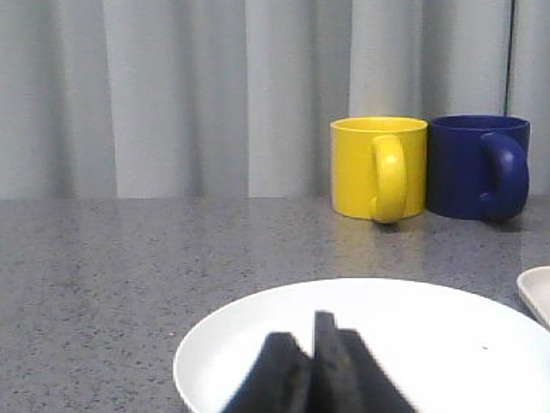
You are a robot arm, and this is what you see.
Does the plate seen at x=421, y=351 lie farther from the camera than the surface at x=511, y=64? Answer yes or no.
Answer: no
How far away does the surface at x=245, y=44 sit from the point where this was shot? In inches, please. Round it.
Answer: 27 in
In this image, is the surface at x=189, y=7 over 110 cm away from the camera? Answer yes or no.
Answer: no
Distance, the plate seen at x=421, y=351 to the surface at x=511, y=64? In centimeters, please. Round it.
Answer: 39 cm
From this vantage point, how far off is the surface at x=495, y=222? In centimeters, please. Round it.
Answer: 59 cm
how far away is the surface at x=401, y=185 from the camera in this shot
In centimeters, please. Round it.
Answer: 56 cm
